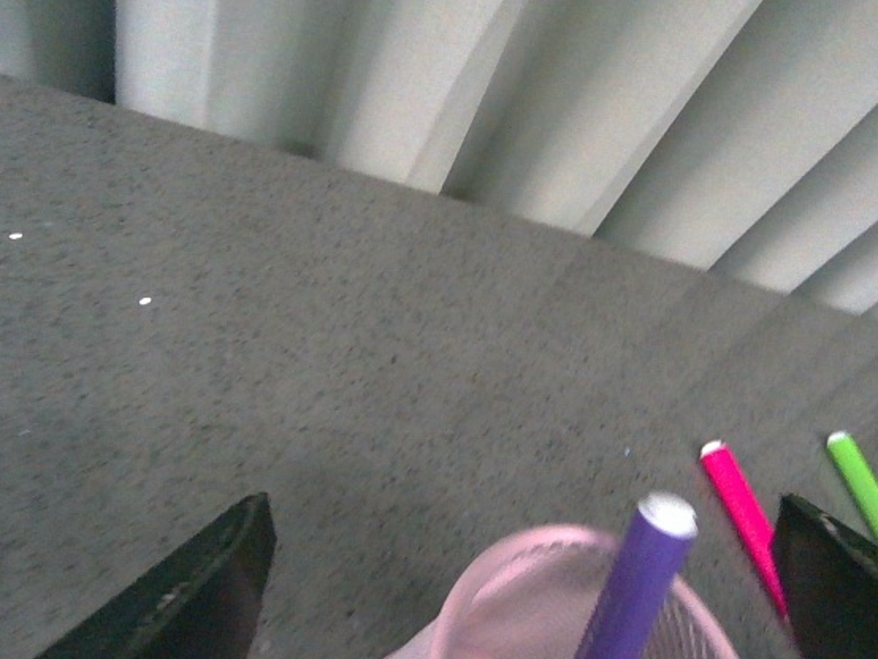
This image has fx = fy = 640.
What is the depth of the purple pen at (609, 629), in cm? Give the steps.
Real size ≈ 1.1 cm
Edge pixels: (590, 621), (644, 644)
Size in pixels = √((644 − 590)² + (644 − 621)²) = 59 px
Distance from the camera = focal length × real size / size in pixels = 640 × 1.1 / 59 = 11.9 cm
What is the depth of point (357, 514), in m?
0.252
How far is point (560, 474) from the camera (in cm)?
31.5
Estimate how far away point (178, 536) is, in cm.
21.7
